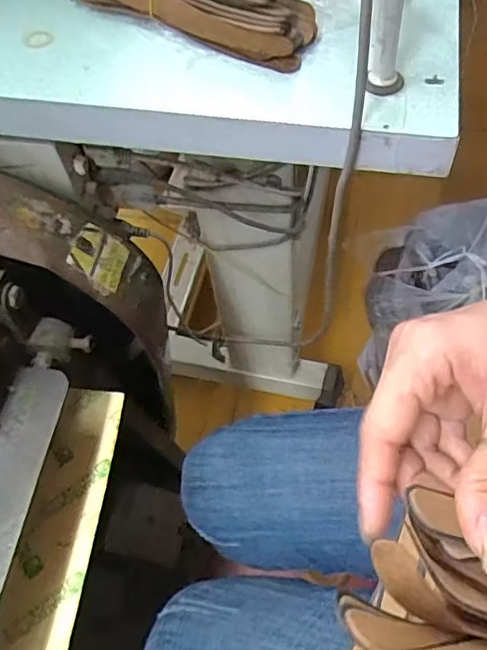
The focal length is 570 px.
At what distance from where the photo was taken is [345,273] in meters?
1.043

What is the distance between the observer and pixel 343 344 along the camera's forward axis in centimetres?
110.6

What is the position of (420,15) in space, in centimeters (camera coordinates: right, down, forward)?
(14.5, -25.3, 45.8)

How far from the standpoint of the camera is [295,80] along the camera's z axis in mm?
434

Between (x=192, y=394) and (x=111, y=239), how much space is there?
602mm

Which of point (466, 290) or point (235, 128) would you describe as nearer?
point (235, 128)

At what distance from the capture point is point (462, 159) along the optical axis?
1430 millimetres

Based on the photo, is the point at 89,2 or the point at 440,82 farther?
the point at 89,2

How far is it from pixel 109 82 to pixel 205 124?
0.085 meters

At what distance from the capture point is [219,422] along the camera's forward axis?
1.110 m

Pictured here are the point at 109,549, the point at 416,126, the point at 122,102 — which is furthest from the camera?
the point at 109,549

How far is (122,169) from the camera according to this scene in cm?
55.3

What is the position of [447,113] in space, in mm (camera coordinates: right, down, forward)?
(143, -148, 392)

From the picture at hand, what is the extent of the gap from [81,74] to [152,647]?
438 millimetres

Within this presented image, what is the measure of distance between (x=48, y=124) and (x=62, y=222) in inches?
2.99

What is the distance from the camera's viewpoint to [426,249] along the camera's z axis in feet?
3.349

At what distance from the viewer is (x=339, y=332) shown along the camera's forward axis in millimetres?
1100

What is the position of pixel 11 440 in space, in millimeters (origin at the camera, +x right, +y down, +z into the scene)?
(-185, 93, 475)

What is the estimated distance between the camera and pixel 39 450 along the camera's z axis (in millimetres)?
464

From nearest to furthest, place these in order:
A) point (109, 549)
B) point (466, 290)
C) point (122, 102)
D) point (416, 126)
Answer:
point (416, 126)
point (122, 102)
point (109, 549)
point (466, 290)

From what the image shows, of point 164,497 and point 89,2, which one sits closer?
point 89,2

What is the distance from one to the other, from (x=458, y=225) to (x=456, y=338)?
91.0cm

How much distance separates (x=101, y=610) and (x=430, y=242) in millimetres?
804
